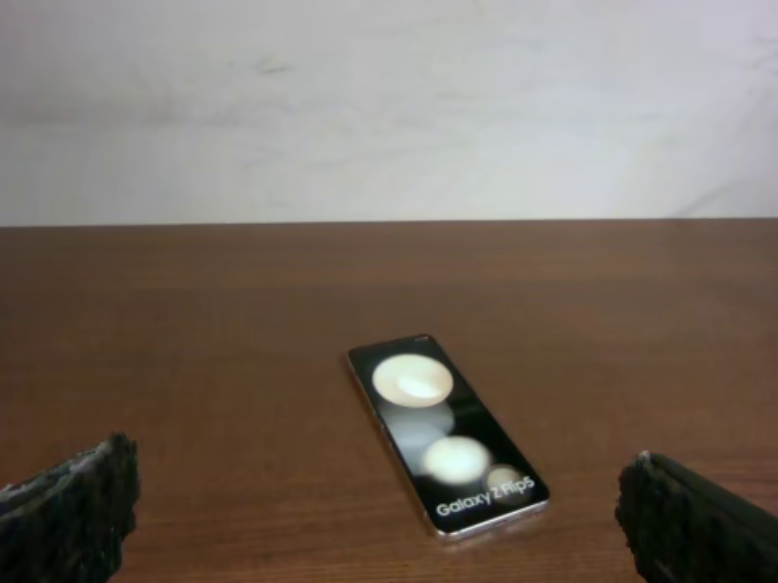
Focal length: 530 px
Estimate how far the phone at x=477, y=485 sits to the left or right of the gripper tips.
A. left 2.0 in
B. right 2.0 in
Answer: B. right 2.0 in
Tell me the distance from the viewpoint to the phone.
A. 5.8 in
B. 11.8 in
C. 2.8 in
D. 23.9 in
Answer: B. 11.8 in
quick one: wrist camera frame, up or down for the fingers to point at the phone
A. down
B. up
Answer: A. down
